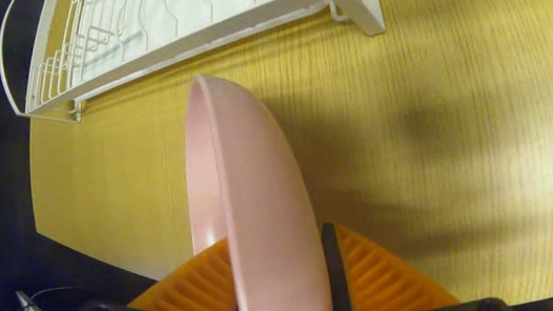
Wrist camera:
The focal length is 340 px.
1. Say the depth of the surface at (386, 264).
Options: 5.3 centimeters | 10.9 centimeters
10.9 centimeters
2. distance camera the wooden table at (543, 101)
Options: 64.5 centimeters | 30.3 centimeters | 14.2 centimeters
14.2 centimeters
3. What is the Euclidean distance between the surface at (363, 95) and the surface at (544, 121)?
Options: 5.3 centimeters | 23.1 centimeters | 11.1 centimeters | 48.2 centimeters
11.1 centimeters
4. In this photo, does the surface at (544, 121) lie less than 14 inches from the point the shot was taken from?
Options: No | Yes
Yes
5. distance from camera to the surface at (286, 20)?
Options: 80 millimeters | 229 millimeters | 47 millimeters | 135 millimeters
229 millimeters
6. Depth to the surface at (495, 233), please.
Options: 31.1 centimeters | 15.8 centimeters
15.8 centimeters
